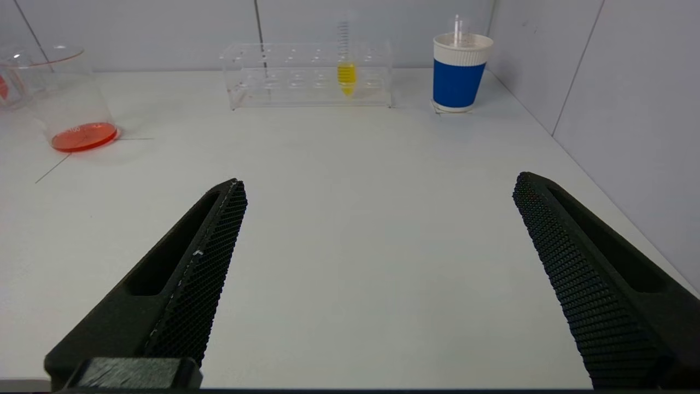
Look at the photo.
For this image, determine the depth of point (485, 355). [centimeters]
22.1 cm
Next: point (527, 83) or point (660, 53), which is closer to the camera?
Point (660, 53)
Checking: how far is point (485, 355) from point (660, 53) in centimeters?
27.9 cm
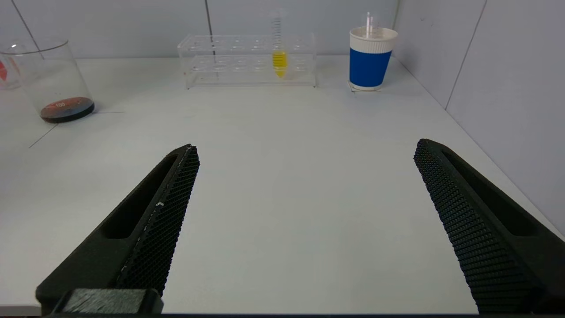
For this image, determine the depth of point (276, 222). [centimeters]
27.3 cm
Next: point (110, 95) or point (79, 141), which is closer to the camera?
Point (79, 141)
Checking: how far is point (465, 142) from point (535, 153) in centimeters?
9.3 cm
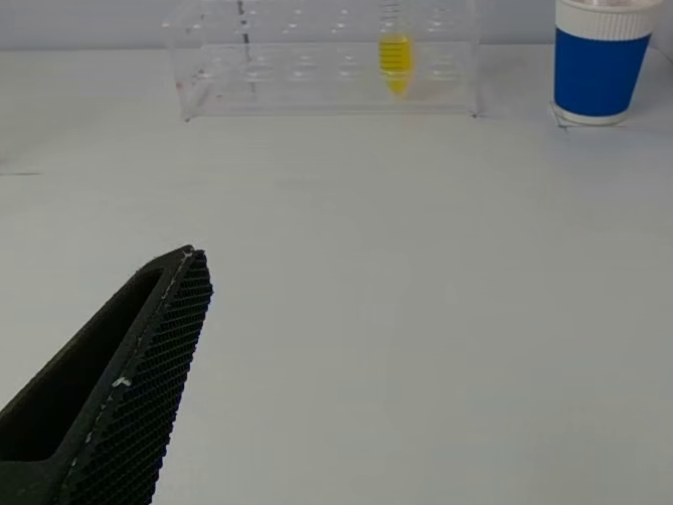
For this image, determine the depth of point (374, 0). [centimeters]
65.3 cm
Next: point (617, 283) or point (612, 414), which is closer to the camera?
Point (612, 414)
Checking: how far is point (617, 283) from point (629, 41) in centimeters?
20.5 cm
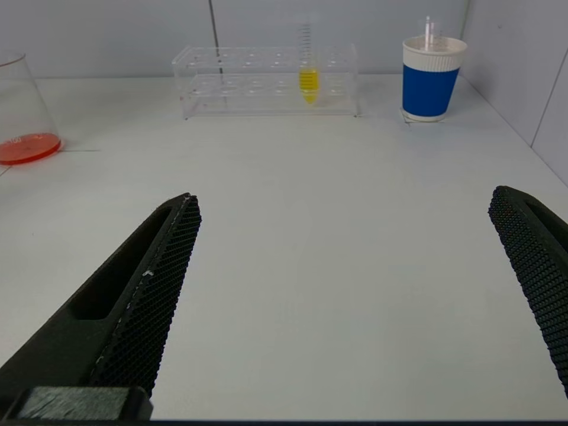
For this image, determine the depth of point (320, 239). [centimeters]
32.1 cm
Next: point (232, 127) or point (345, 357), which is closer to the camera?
Point (345, 357)
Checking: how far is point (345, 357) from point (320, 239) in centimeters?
11.1 cm
